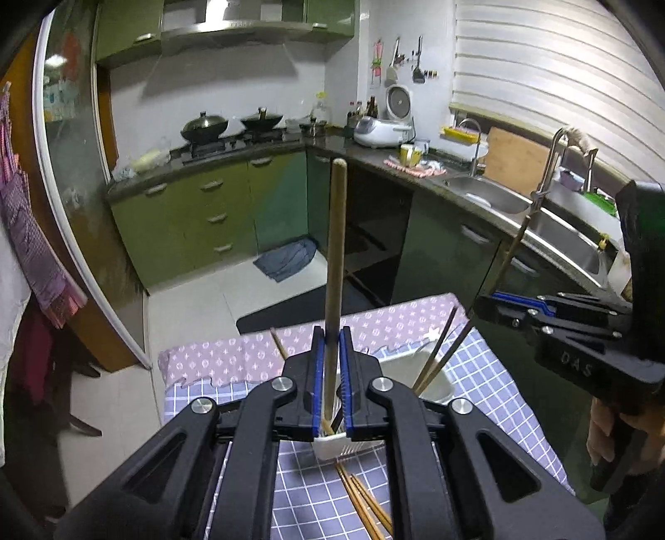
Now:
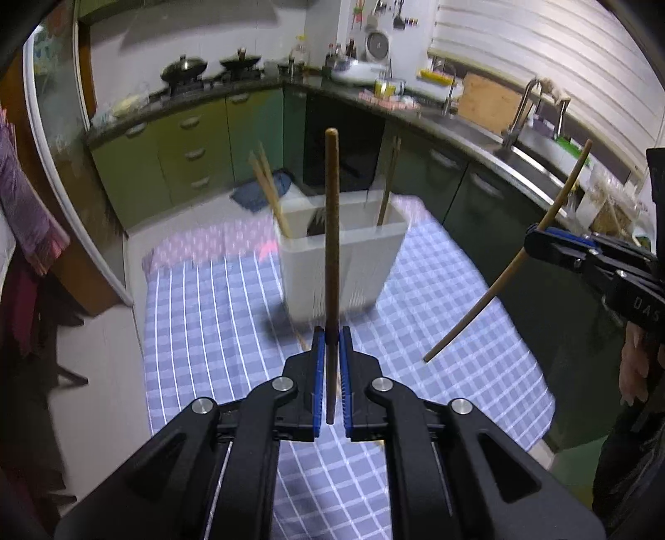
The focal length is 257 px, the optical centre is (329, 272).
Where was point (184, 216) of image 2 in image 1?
[206, 280]
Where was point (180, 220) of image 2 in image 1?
[202, 284]
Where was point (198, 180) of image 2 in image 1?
[221, 244]
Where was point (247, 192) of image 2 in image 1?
[271, 259]
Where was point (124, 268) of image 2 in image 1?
[143, 328]
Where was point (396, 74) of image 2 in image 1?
[419, 133]
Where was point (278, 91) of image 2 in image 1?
[301, 154]
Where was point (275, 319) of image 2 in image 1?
[300, 455]
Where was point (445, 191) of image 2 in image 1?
[477, 269]
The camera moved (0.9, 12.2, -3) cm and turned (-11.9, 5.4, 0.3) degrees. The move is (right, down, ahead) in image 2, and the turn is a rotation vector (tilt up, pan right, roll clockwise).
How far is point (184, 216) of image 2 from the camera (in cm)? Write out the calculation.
In image 1: (206, 280)
Lens distortion: too large to triangulate
Estimated depth ≈ 156.7 cm
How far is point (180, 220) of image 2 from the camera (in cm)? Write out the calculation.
In image 1: (202, 284)
Lens distortion: too large to triangulate
Estimated depth ≈ 153.9 cm
